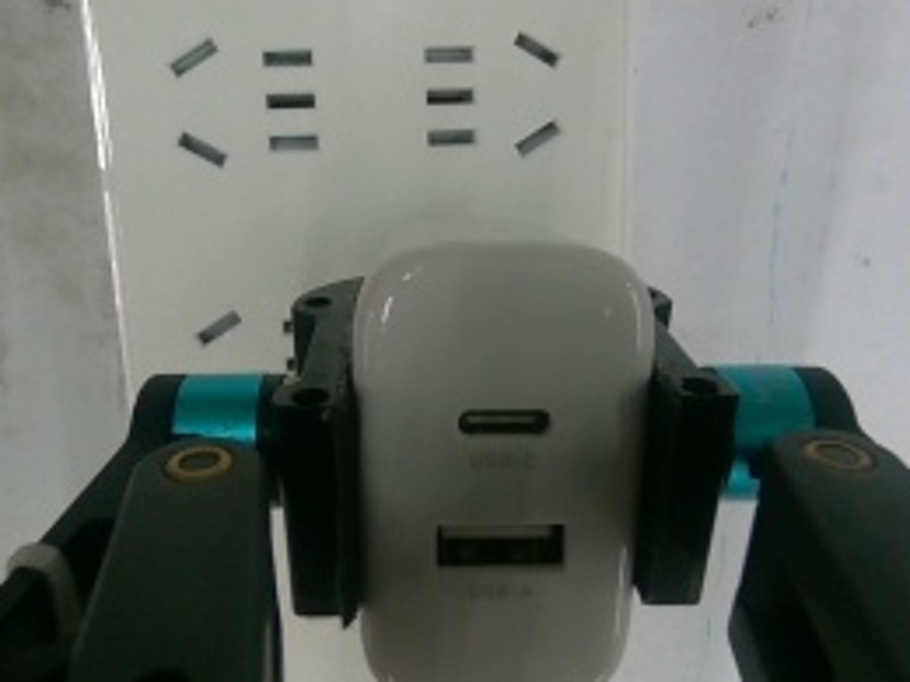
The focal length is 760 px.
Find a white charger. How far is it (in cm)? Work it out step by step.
Pixel: (502, 334)
Edges: (362, 475), (638, 475)
Apparent size = 638 - 362 = 276 px
True size ≈ 3.2 cm
Depth = focal length * true size / apparent size = 760 * 3.2 / 276 = 8.8 cm
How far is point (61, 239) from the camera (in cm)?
14.5
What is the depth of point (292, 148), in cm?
11.9
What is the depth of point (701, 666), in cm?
18.0
